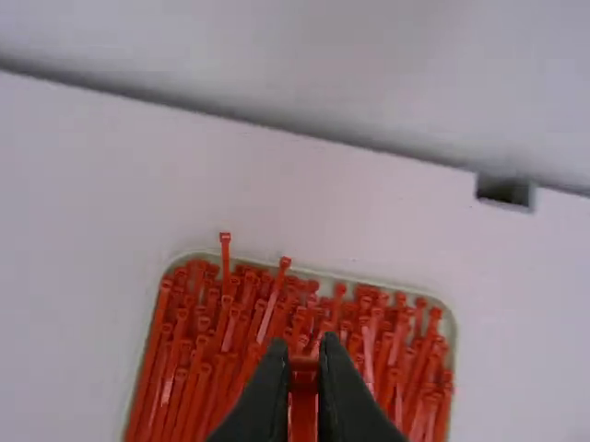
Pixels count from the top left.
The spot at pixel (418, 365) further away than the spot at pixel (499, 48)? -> yes
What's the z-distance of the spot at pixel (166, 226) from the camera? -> 0.319 m, roughly.
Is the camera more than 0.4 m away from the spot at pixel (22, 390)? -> no
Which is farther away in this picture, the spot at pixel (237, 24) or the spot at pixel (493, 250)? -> The spot at pixel (493, 250) lies farther out.
